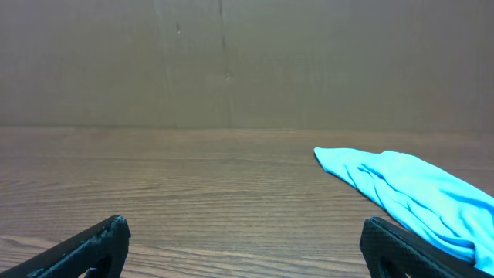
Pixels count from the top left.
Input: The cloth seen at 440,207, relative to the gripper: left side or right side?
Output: right
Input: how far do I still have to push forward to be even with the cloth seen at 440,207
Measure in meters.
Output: 0.196
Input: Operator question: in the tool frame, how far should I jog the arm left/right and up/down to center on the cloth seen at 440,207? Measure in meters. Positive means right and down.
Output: [0.263, 0.153]
